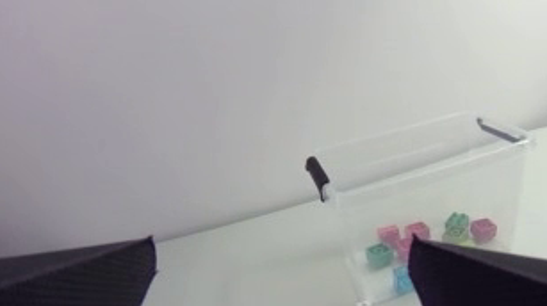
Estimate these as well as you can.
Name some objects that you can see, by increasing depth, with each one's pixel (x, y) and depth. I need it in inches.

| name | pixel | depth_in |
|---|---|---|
| green block | [378, 255] | 18.4 |
| pink block | [483, 230] | 18.9 |

